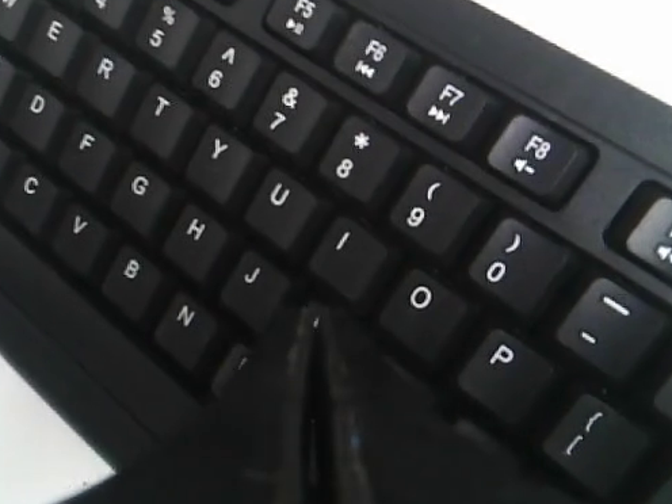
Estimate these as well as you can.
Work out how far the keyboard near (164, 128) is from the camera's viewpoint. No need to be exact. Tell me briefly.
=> The camera depth at the keyboard is 162 mm.
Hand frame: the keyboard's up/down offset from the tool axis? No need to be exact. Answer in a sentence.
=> Measured in the wrist cam image, the keyboard's vertical distance from the end effector's aim line is 34 mm up.
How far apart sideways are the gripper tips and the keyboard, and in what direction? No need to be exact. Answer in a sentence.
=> Relative to the jaws, the side-to-side position of the keyboard is 35 mm left.
